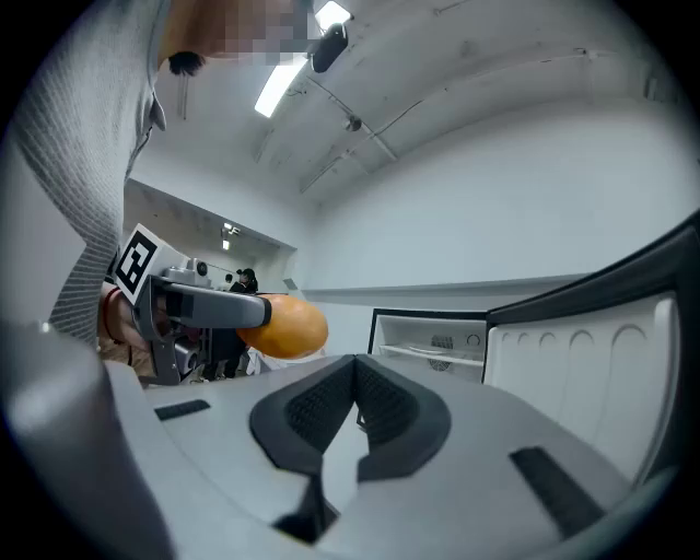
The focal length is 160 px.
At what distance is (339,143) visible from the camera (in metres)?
1.970

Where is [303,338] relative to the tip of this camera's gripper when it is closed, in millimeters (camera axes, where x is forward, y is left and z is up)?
(13, 30, 5)

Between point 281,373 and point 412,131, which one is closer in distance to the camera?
point 281,373

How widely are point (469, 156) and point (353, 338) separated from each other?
207.5 centimetres

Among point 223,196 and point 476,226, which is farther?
point 223,196

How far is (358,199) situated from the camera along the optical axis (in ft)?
7.350

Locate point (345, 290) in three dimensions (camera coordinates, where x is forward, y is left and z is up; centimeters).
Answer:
(189.1, 7.4, -16.9)

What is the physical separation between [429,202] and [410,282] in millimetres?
752

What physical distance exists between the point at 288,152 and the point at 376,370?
10.189ft

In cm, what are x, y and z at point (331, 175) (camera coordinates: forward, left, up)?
(246.0, 32.0, 164.5)

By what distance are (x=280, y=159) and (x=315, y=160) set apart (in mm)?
628

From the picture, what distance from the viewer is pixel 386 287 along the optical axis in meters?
1.452

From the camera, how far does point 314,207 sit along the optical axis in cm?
307.0

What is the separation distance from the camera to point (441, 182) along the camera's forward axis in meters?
1.284

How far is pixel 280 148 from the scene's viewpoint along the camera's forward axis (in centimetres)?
210.9

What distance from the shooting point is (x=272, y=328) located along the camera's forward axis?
113mm

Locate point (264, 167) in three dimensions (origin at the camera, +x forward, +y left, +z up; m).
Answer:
(2.432, 1.552, 1.920)

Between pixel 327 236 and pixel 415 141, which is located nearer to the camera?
pixel 415 141

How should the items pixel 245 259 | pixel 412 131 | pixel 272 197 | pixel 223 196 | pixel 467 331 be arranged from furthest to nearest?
1. pixel 245 259
2. pixel 272 197
3. pixel 223 196
4. pixel 412 131
5. pixel 467 331

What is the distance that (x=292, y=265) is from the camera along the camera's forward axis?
2698mm

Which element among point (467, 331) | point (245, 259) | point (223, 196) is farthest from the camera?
point (245, 259)

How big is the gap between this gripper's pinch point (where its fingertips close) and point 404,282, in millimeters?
1295

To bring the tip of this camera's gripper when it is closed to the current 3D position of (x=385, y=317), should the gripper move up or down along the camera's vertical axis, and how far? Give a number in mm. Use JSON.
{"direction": "down", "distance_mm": 105}

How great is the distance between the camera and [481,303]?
905 millimetres

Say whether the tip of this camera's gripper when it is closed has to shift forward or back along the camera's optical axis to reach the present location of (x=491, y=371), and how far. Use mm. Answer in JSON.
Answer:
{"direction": "forward", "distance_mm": 152}

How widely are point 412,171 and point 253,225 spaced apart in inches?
90.76

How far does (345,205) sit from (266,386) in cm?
268.0
